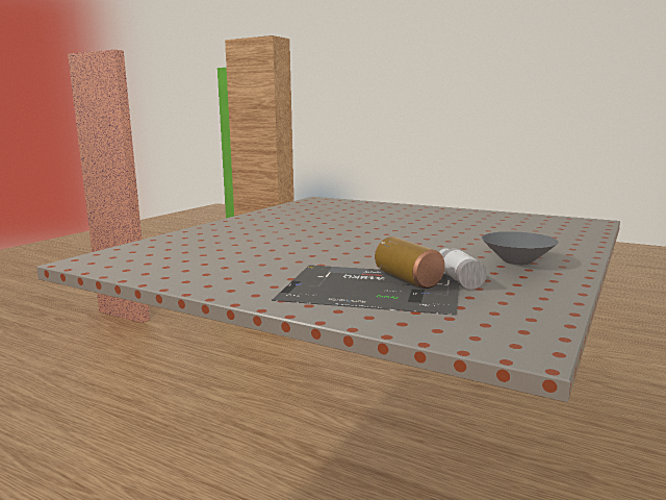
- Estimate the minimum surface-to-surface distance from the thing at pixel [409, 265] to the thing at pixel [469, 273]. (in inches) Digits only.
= 0.5
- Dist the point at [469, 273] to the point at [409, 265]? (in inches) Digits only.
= 3.9
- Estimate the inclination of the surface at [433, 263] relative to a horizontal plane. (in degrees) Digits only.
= 90
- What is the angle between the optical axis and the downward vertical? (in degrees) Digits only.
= 76
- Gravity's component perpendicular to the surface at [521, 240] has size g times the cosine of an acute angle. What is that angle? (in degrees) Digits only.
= 45
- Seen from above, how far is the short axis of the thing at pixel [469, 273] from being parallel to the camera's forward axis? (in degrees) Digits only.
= 81
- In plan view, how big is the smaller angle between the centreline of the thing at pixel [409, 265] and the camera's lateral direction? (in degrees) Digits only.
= 61
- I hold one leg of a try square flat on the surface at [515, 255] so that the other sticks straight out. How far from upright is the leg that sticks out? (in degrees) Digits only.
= 44
